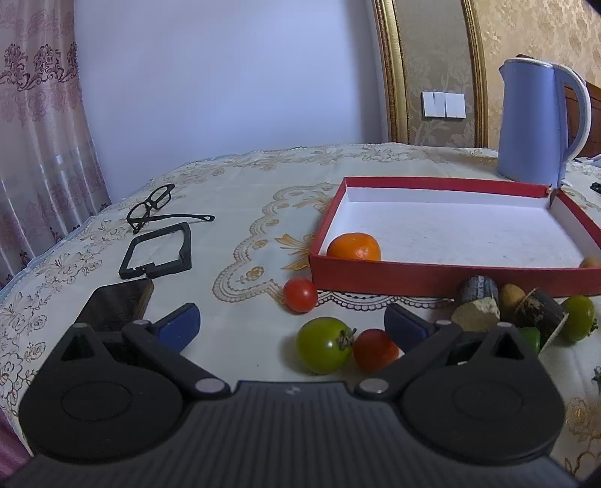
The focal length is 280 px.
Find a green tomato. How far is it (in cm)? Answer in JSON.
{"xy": [325, 344], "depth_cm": 14.6}
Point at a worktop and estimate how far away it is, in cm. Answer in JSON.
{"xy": [244, 210], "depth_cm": 40.1}
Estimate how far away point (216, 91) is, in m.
0.912
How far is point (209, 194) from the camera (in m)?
0.495
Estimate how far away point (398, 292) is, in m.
0.205
